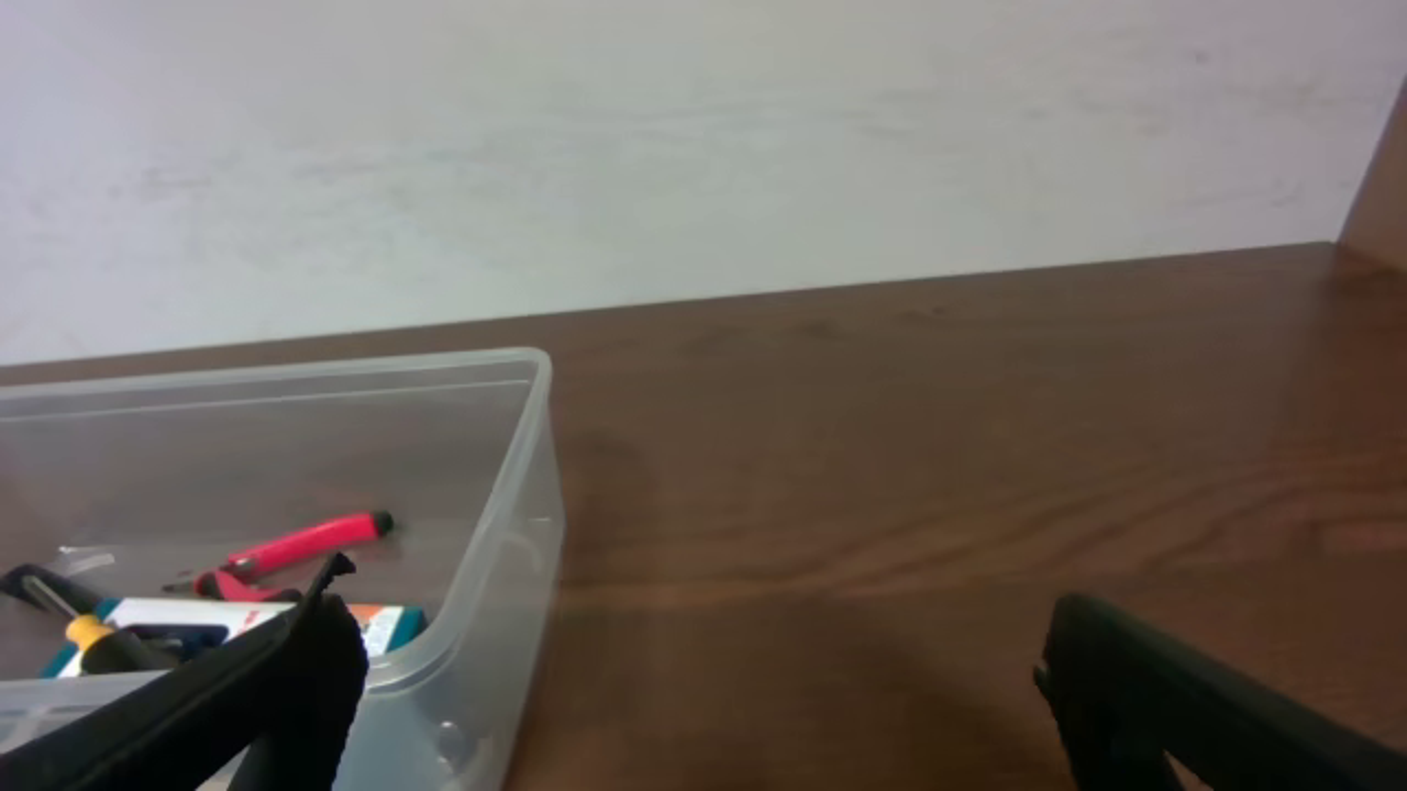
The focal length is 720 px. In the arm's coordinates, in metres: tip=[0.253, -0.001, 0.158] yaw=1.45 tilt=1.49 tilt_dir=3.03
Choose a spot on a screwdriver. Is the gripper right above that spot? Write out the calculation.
Screwdriver: at (115, 651)
Where the gripper would land: below the picture
Offset right in the picture ≈ -0.226 m
Offset up in the picture ≈ 0.112 m
Picture right, in the arm's axes = (cos(yaw), sin(yaw)) = (cos(1.45), sin(1.45)) = (0.121, 0.993)
Picture up, in the arm's axes = (-sin(yaw), cos(yaw)) = (-0.993, 0.121)
Move = offset right · picture right + offset up · picture up = -0.226 · (0.121, 0.993) + 0.112 · (-0.993, 0.121) = (-0.139, -0.211) m
Goal = tip + move = (0.253, -0.001) + (-0.139, -0.211) = (0.114, -0.212) m
Distance to move = √((-0.139)² + (-0.211)²) = 0.253 m
Lined up (within 0.02 m)? 0.253 ≥ 0.02, so no
